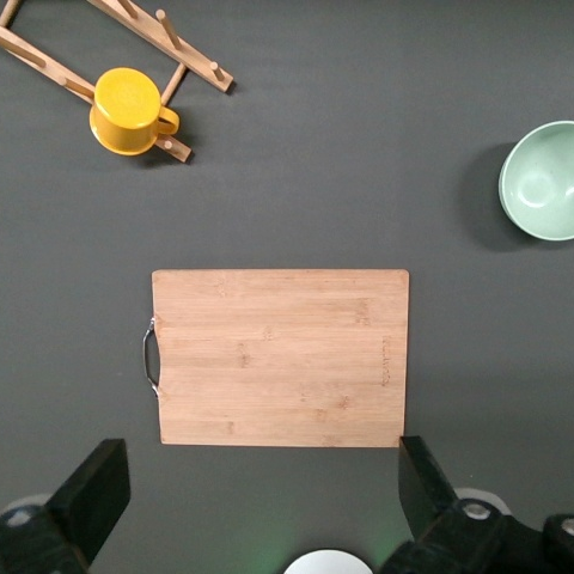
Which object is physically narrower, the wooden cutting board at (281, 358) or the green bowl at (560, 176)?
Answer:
the green bowl
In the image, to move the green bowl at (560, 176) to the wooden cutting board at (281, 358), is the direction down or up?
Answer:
down
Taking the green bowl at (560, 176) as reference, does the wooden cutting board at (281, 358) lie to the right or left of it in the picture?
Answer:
left
